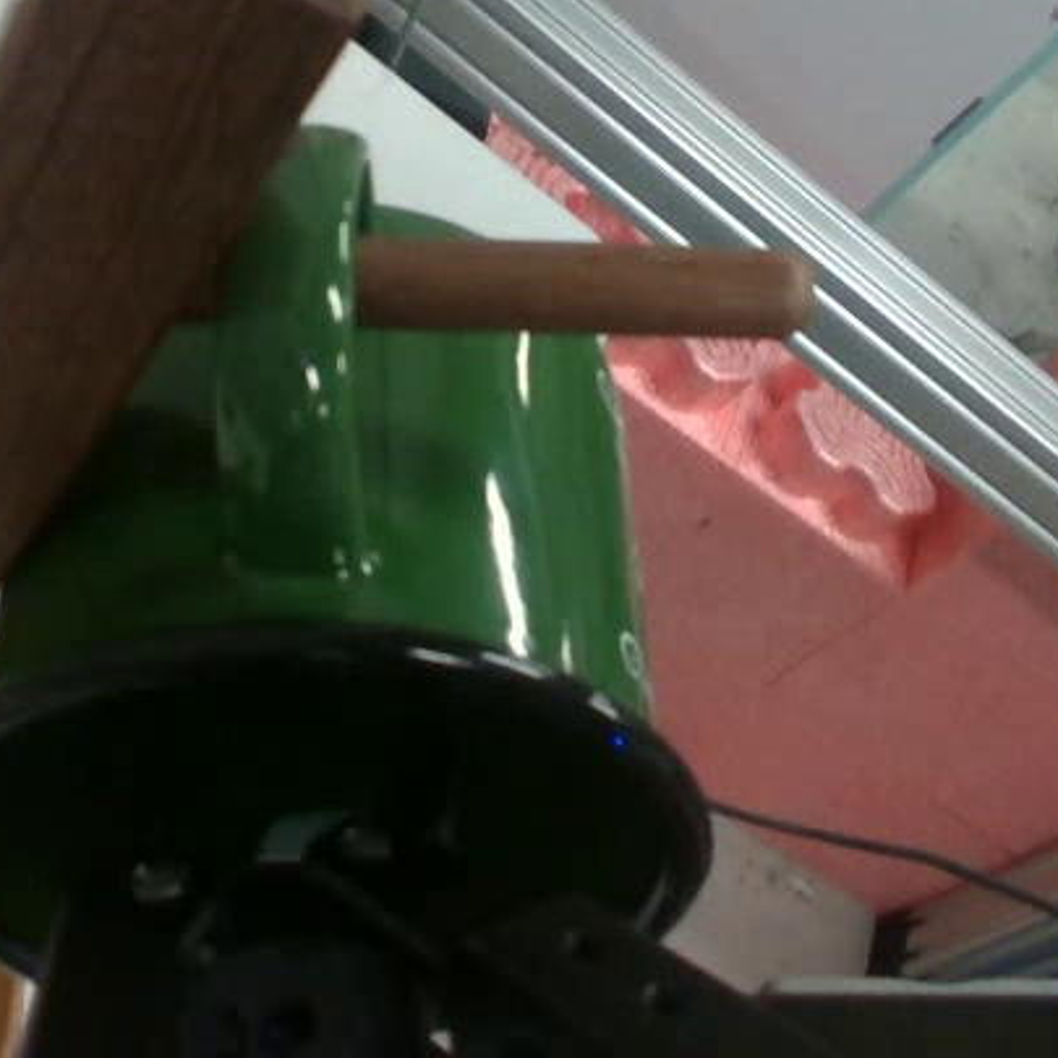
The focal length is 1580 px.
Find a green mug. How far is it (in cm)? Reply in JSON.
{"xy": [327, 594], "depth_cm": 15.9}
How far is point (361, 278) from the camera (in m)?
0.160
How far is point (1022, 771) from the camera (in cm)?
109.5
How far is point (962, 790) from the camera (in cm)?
113.1
